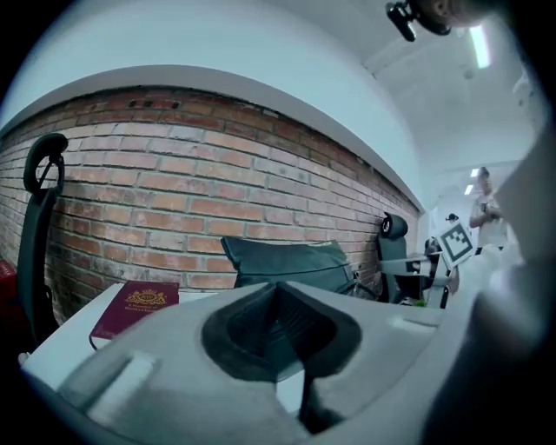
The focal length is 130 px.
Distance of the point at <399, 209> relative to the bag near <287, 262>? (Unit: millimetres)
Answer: 1456 millimetres
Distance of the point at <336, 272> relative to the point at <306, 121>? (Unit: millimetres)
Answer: 557 millimetres
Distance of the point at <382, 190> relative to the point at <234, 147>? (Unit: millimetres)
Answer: 1056 millimetres
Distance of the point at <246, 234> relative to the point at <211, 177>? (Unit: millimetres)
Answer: 214 millimetres
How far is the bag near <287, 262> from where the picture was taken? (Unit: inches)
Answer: 8 inches
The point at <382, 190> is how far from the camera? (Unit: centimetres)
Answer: 84 centimetres
